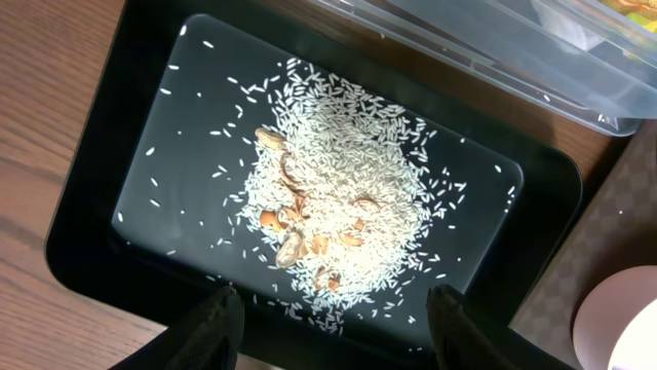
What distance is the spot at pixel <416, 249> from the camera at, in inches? ~9 inches
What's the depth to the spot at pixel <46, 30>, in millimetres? ~202 millimetres
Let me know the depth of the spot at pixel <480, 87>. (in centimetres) ~22 centimetres
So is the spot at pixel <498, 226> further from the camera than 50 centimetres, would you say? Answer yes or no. no
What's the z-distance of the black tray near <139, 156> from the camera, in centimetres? ~21 centimetres
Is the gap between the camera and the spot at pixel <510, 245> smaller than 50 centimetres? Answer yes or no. yes
